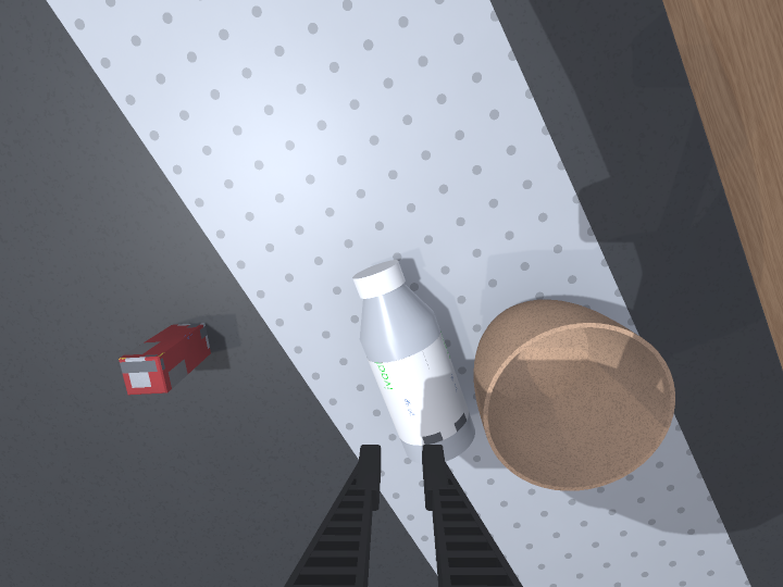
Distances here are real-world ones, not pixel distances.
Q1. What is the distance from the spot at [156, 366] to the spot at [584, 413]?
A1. Approx. 269 mm

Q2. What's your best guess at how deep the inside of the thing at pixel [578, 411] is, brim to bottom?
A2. Approx. 75 mm

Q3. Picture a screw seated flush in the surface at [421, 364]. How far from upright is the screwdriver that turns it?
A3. Approx. 20 degrees

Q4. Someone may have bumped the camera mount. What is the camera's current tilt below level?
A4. Approx. 75 degrees

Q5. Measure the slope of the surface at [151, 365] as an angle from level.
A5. Approx. 0 degrees

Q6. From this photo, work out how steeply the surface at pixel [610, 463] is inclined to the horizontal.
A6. Approx. 89 degrees

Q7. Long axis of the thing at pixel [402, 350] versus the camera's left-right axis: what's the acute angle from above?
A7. Approx. 70 degrees

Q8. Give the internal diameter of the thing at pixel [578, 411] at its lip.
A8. Approx. 95 mm

